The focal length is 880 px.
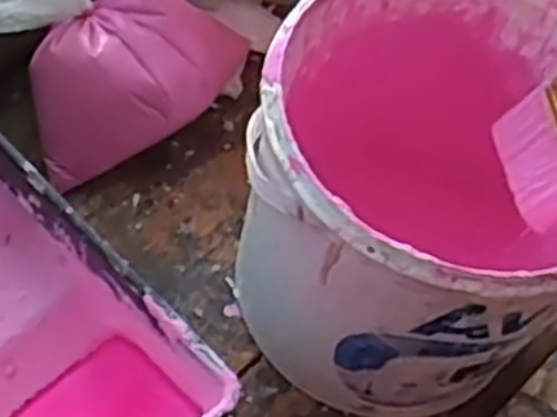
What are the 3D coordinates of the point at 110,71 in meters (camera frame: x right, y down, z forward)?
(-0.105, -0.086, 0.546)

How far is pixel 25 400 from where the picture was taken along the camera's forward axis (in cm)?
47.6

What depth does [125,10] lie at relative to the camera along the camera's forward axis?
568 mm

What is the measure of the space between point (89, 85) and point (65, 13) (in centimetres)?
5.3

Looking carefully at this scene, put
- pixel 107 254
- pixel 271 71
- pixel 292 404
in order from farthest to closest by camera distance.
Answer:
pixel 292 404 → pixel 107 254 → pixel 271 71

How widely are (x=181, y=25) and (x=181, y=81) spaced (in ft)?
0.155

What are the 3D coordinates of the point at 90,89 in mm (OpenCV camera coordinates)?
(-118, -75, 549)

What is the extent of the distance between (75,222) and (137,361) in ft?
0.298

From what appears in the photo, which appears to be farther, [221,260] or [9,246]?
[221,260]

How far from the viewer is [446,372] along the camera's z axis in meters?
0.458

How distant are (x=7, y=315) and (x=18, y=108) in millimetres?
181

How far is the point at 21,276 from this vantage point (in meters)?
0.488

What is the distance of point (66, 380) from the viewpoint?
0.483 metres

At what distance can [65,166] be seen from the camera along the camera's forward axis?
56.2 centimetres

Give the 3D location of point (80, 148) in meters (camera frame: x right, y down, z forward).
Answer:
(-0.128, -0.039, 0.560)

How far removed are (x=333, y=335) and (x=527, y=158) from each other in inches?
5.15

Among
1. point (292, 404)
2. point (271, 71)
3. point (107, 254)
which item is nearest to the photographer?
point (271, 71)

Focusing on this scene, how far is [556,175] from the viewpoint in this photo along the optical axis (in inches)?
17.34

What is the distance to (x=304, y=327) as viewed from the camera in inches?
18.31

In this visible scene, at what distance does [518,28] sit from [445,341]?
16.9cm

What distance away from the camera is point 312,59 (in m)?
0.468

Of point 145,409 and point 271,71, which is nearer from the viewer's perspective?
point 271,71
